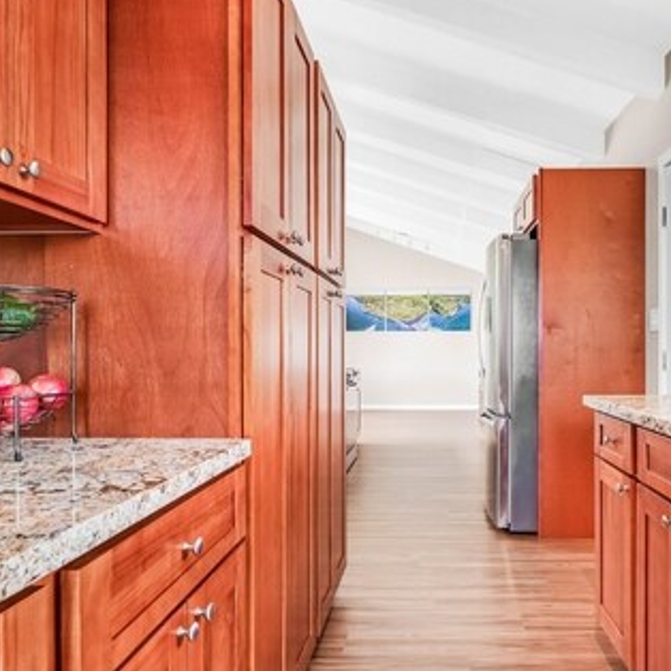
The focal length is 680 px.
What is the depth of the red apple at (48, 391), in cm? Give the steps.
Opposite edges: (28, 385), (68, 385)
Real size ≈ 7.4 cm
Size in the image = 68 - 28 = 40 px
Distance = focal length · real size / size in the image = 680 · 7.4 / 40 = 125.8 cm
